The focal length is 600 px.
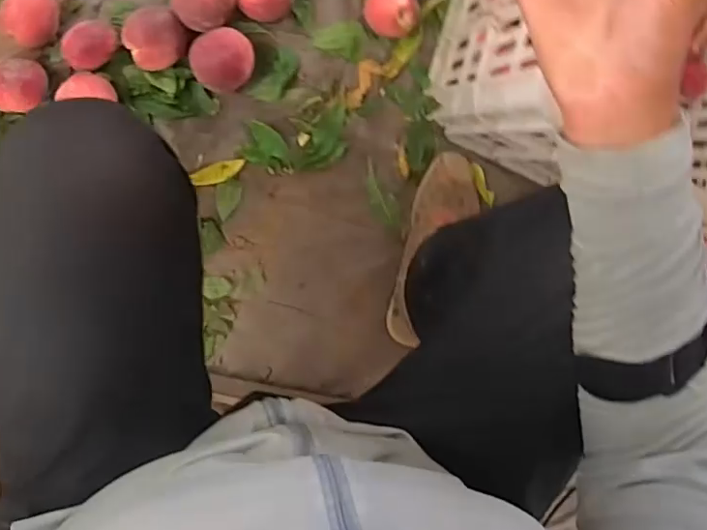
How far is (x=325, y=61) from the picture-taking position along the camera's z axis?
2.290 ft

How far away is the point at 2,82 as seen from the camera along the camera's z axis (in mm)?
553

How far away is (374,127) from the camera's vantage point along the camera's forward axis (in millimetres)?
731

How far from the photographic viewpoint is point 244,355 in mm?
744

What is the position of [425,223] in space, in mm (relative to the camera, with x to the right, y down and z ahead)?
(92, -49, 748)

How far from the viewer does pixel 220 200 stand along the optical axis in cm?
69.4

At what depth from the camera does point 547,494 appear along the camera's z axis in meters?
0.393

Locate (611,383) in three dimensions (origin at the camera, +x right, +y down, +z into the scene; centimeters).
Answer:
(14.7, 6.9, 30.7)

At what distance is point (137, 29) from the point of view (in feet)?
1.939

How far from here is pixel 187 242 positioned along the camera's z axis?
1.192ft

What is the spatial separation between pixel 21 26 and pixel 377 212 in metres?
0.492

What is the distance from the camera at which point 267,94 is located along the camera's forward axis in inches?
26.76

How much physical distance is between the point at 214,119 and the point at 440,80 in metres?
0.291

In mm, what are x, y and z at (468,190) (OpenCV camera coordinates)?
(150, -89, 756)
